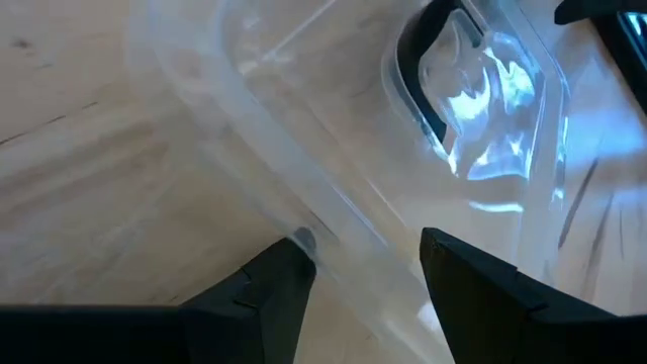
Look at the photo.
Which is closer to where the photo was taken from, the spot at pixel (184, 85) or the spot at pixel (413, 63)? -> the spot at pixel (184, 85)
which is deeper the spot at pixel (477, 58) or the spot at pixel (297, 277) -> the spot at pixel (477, 58)
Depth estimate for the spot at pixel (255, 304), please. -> roughly 2.3 inches
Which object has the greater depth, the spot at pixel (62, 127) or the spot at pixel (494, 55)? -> the spot at pixel (494, 55)
